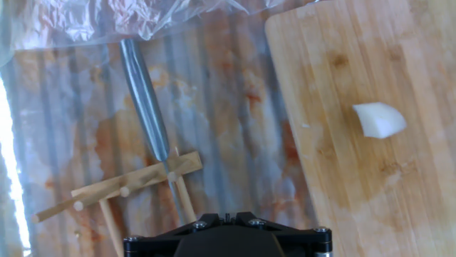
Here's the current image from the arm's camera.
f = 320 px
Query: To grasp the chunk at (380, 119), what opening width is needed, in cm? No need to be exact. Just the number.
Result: 4
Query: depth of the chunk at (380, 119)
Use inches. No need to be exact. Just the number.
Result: 12
